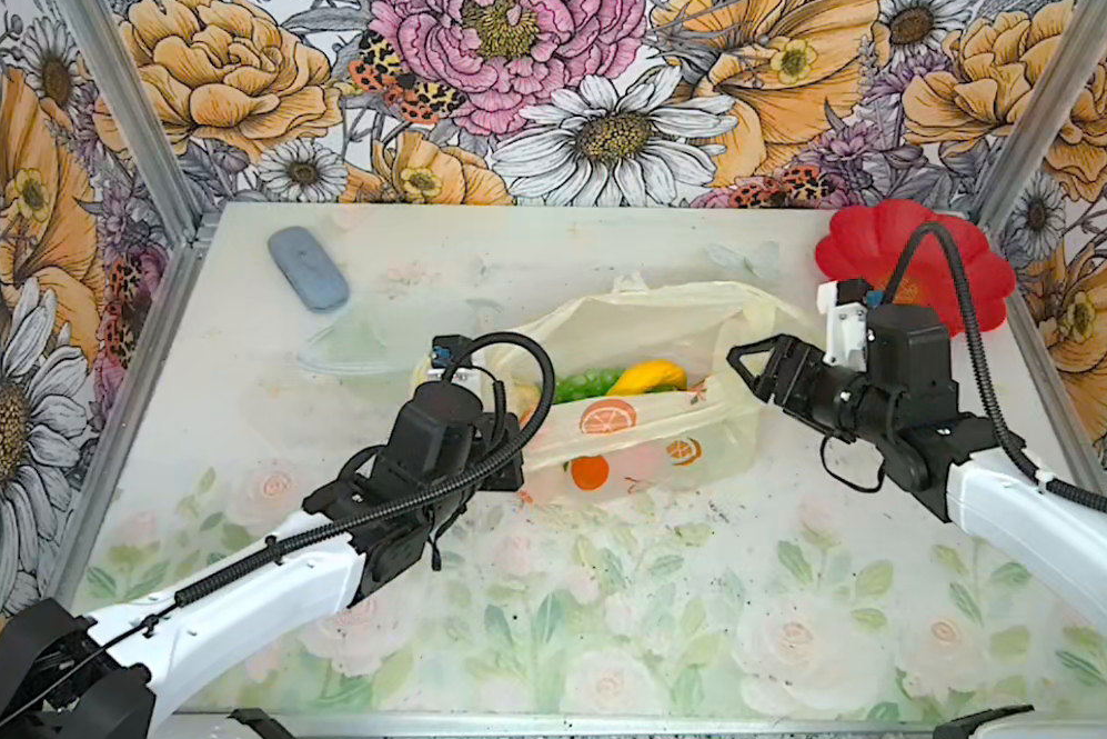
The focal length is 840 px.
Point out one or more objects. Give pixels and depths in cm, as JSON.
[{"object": "blue-grey eraser block", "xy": [310, 272], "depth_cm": 113.0}]
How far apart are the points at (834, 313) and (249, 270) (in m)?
0.808
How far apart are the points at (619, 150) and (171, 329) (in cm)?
65.7
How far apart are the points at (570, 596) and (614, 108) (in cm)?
62.1
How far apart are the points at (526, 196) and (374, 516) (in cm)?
71.9
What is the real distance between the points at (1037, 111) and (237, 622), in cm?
112.0
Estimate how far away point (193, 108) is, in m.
1.134
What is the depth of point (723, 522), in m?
0.944
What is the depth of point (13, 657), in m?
0.438
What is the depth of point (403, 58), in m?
1.079
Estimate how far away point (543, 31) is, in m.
1.047
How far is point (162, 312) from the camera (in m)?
1.194
